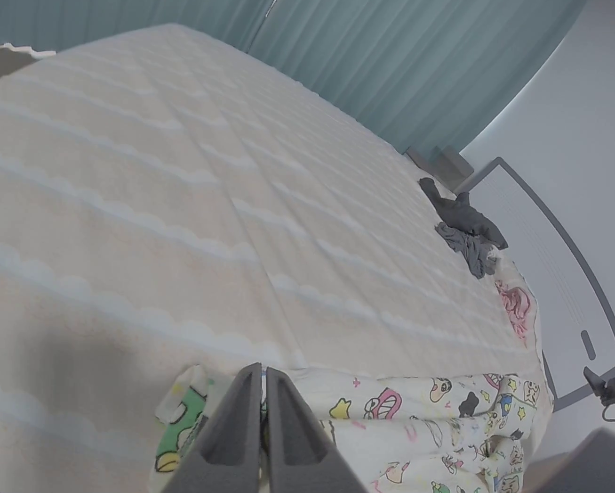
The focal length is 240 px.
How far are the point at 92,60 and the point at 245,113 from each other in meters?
0.30

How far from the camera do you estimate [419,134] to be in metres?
1.60

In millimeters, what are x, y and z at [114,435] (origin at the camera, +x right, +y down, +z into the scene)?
(-97, 102, 82)

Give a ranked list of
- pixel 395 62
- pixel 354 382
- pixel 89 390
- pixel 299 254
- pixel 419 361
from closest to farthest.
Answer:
pixel 89 390 → pixel 354 382 → pixel 299 254 → pixel 419 361 → pixel 395 62

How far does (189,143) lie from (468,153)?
6.949 ft

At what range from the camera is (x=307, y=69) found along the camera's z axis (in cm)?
116.7

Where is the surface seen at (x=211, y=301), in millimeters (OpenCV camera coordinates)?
(-70, 42, 170)

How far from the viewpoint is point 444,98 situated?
1.39 metres

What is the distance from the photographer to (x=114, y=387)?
97 mm

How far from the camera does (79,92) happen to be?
0.644 ft

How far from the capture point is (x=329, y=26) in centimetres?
100.2

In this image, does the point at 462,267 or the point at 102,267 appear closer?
the point at 102,267

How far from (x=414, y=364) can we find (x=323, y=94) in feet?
4.74

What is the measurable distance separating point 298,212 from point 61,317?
269mm

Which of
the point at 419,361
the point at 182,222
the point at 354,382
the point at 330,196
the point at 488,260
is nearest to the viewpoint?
the point at 354,382

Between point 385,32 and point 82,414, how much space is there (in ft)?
5.48

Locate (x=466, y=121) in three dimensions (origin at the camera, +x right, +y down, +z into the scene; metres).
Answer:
(1.196, -0.889, 1.547)

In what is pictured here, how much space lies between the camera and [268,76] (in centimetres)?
74.3

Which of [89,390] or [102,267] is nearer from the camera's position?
[89,390]

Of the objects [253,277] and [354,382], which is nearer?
[354,382]

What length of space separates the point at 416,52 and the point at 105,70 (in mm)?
1558

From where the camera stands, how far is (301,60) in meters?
1.13

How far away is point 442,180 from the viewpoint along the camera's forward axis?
1753 millimetres
